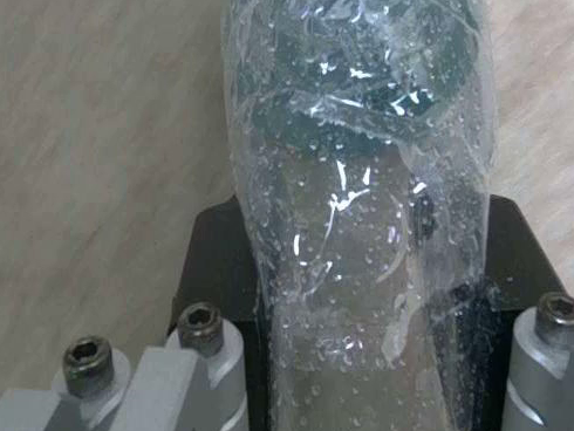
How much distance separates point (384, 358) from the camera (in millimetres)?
92

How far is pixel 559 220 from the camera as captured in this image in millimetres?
144

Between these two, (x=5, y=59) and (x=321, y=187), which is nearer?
(x=321, y=187)

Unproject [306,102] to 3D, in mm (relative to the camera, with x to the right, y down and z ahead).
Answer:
(3, -15, 98)

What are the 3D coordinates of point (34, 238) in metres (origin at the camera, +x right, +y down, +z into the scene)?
(-0.066, 0.004, 0.150)

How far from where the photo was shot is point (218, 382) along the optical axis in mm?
87

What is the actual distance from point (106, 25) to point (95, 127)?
0.093 feet

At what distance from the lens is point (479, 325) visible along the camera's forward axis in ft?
0.318

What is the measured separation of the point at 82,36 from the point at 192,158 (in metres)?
0.049

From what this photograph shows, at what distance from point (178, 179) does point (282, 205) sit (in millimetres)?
67

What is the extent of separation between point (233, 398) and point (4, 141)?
10.7cm

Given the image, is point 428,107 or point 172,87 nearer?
point 428,107

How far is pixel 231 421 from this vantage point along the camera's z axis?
3.58 inches

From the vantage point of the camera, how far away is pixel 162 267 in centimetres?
14.8

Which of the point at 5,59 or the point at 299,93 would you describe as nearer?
the point at 299,93

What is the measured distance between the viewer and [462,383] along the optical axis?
0.096m

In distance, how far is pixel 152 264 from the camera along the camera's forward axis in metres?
0.148

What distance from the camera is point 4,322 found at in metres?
0.142

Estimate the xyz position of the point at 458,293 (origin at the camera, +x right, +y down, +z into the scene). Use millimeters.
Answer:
(28, 10, 94)

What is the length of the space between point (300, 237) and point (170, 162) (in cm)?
7.4

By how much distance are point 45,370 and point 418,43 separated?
104 mm
